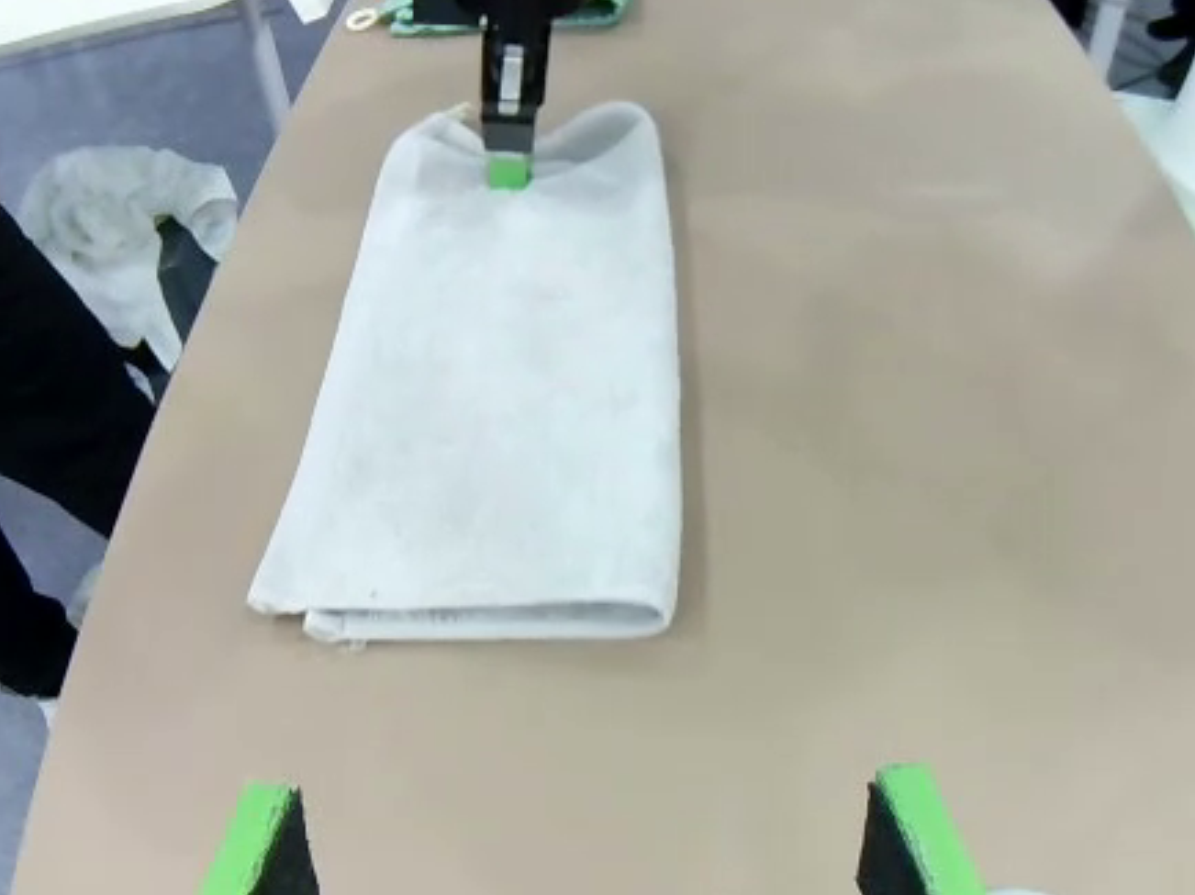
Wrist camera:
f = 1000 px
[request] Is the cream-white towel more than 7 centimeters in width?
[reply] Yes.
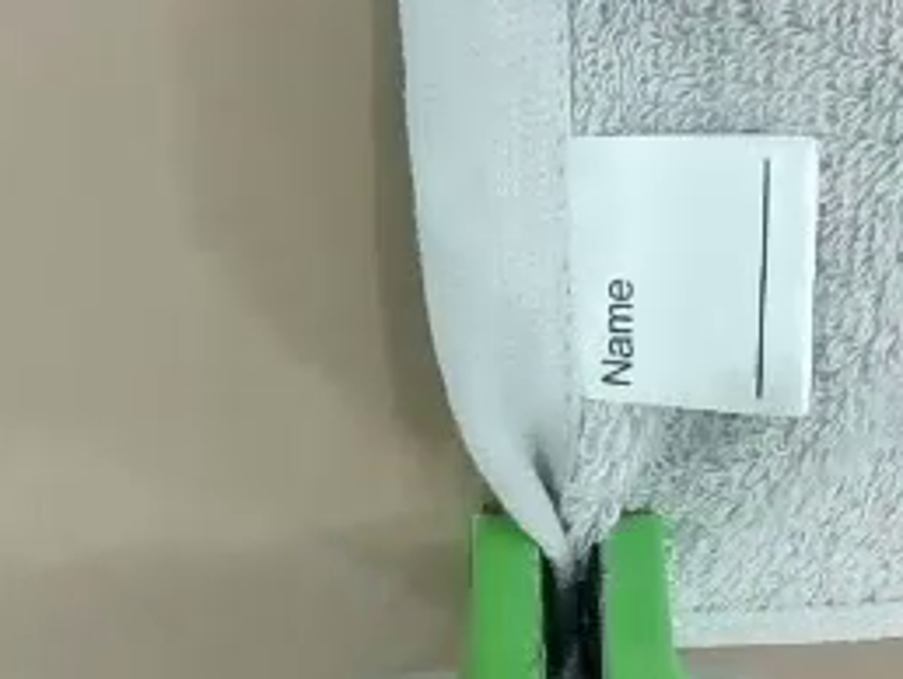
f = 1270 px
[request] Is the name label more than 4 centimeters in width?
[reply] No.
